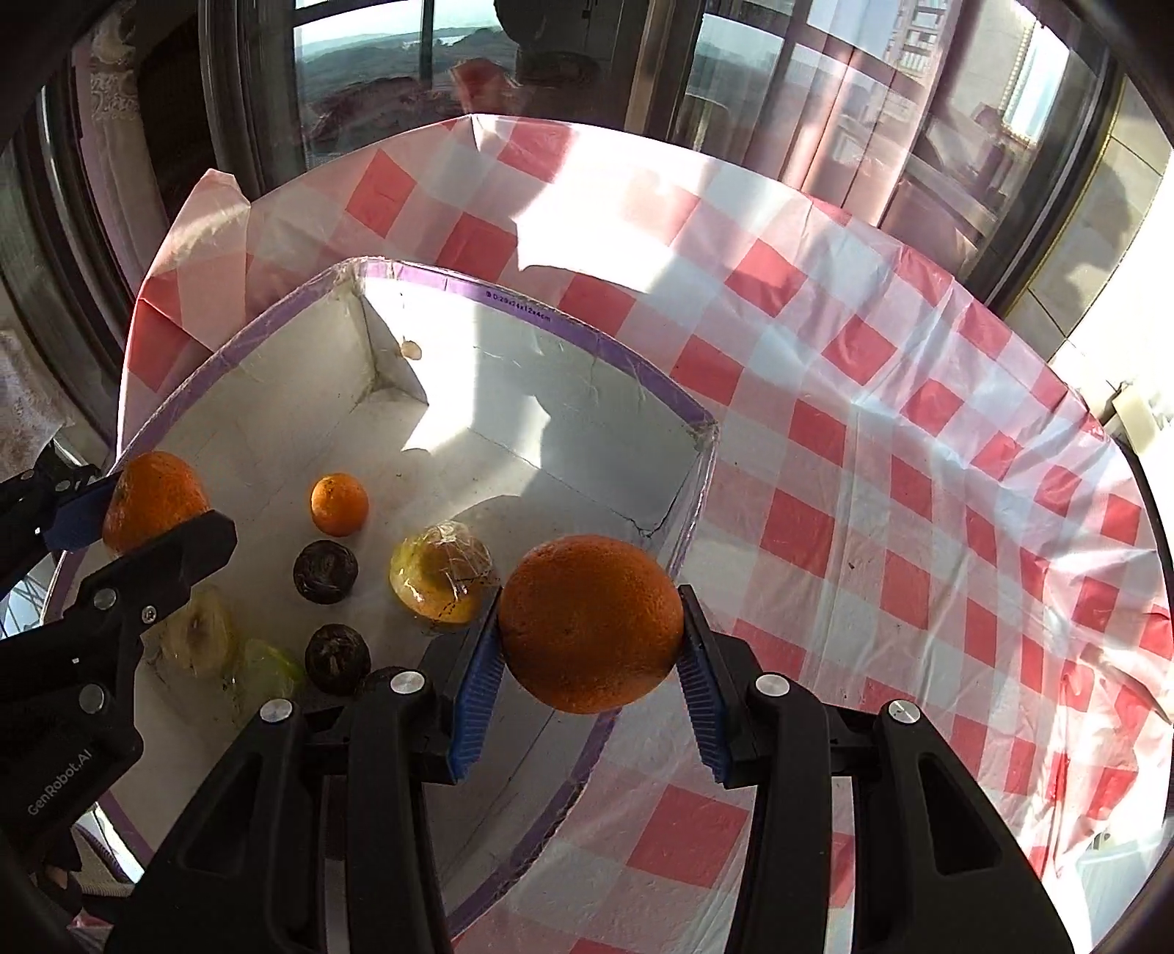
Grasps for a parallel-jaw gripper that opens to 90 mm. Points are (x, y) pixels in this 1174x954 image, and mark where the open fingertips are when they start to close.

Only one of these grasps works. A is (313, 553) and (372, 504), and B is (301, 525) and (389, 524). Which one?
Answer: B

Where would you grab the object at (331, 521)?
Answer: [[306, 500], [389, 527]]

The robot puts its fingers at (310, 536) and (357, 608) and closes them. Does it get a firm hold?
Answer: No

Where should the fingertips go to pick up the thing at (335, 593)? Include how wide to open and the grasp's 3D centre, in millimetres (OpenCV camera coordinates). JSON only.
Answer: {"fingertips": [[291, 572], [376, 569]], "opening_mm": 61, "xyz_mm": [-159, 51, 244]}

